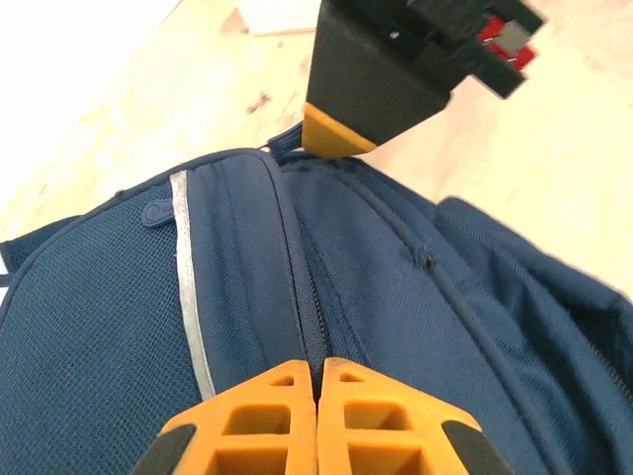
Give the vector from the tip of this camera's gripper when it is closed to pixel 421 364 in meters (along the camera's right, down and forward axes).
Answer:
(0.034, 0.007, 0.028)

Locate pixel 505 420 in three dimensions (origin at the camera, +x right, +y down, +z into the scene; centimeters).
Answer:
(5.8, 5.6, 11.5)

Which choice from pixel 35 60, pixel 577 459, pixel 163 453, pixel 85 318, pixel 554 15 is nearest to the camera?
pixel 163 453

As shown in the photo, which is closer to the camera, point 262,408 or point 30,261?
point 262,408

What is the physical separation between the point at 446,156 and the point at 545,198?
0.071 m

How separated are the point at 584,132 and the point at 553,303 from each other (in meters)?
0.167

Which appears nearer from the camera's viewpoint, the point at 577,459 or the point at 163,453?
the point at 163,453

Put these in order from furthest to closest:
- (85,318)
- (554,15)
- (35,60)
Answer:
(35,60), (554,15), (85,318)

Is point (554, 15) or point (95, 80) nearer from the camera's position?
point (554, 15)

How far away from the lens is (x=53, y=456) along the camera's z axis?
0.439 ft

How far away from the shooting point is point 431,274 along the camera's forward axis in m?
0.141

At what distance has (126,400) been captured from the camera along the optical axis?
13.8 cm

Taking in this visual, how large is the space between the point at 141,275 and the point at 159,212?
3.2cm

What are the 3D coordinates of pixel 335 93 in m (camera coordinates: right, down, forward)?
(0.009, -0.056, 0.151)

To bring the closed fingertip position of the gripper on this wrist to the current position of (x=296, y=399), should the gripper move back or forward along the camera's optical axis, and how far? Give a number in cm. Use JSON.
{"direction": "back", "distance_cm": 2.2}

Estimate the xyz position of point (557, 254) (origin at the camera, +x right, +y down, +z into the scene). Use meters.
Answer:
(0.136, 0.011, 0.213)

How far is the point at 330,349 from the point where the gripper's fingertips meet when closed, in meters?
0.031

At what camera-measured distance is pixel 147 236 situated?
0.179 m

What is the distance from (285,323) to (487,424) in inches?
2.68

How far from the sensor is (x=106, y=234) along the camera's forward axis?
0.617 feet

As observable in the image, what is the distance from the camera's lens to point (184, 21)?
0.563 metres

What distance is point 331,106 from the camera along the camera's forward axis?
15.6cm

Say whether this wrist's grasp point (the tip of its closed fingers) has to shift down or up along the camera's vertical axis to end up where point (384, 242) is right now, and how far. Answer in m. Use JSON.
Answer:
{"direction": "up", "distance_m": 0.031}

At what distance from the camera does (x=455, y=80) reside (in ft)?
0.477

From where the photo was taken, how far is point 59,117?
54.6cm

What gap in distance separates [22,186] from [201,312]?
0.433m

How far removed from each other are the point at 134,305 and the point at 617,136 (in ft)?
0.967
